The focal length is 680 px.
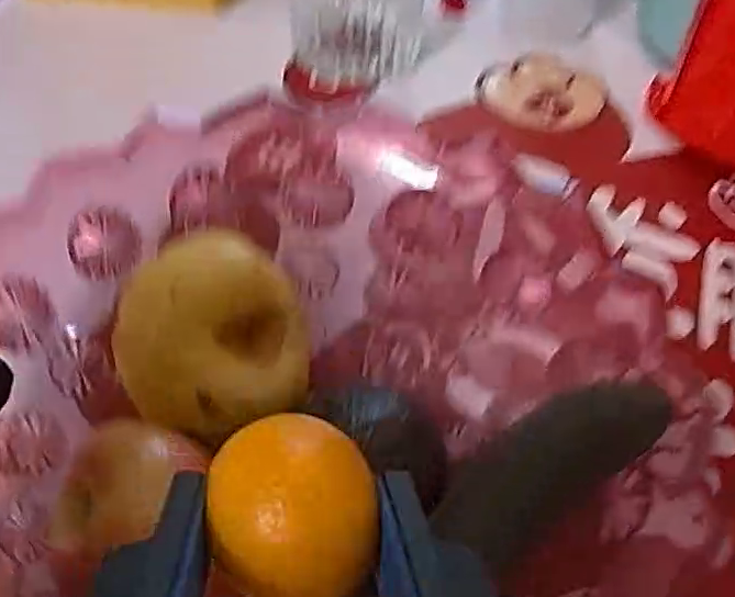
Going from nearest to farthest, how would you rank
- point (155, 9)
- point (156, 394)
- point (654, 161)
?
point (156, 394)
point (654, 161)
point (155, 9)

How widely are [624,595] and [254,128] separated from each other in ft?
0.742

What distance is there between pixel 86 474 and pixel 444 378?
5.29 inches

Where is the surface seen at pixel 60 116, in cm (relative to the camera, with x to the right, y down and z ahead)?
(-17.5, -10.7, 35.0)

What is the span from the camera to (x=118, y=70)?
0.372 metres

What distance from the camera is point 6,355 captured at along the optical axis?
219mm

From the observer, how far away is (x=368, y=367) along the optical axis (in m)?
0.260

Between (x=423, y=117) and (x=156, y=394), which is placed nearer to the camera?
(x=156, y=394)

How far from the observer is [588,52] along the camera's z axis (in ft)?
1.287

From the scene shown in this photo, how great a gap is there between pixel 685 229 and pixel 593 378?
0.145m

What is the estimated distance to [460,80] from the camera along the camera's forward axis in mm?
370

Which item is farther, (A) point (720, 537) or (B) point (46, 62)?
(B) point (46, 62)

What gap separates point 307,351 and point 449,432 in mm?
63

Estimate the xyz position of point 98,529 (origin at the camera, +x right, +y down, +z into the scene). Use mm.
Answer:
(-72, 63, 164)

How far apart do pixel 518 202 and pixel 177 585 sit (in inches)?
7.36

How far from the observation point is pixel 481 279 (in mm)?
246

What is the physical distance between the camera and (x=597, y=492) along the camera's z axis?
7.62 inches

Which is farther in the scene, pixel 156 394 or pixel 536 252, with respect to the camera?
pixel 536 252

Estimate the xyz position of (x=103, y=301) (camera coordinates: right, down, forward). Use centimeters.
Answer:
(-10.1, 0.1, 24.4)

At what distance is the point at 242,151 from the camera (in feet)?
0.835

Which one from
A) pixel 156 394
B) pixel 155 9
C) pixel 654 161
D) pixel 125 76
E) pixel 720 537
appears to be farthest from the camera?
pixel 155 9

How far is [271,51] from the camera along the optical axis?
382mm

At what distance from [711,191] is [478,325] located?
0.605 ft
